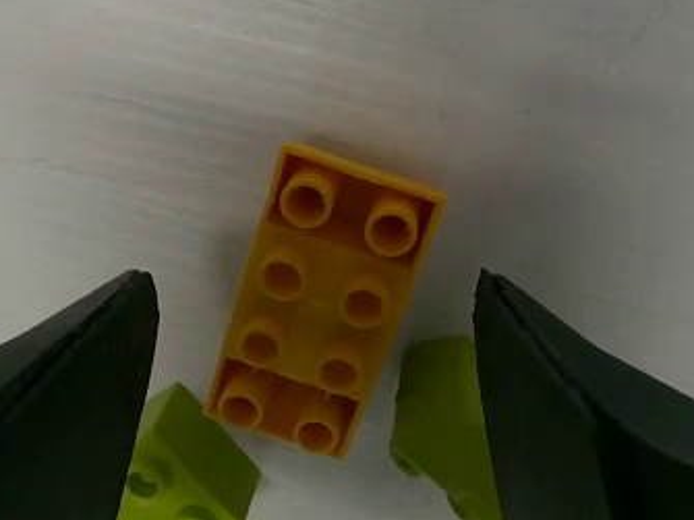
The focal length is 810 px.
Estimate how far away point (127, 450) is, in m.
0.132
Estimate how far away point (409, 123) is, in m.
0.161
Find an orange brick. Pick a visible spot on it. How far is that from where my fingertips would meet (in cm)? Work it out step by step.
Where the fingertips would meet: pixel (314, 293), depth: about 14.9 cm
Orange brick: pixel (324, 303), depth: about 15.4 cm
Forward = object depth - fingertip depth = 15.4 - 14.9 = 0.5 cm
Right of the fingertips: about 0.2 cm
Down from the fingertips: about 0.2 cm
Distance = sqrt(forward^2 + right^2 + down^2) = sqrt(0.5^2 + 0.2^2 + 0.2^2) = 0.6 cm
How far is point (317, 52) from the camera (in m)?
0.158
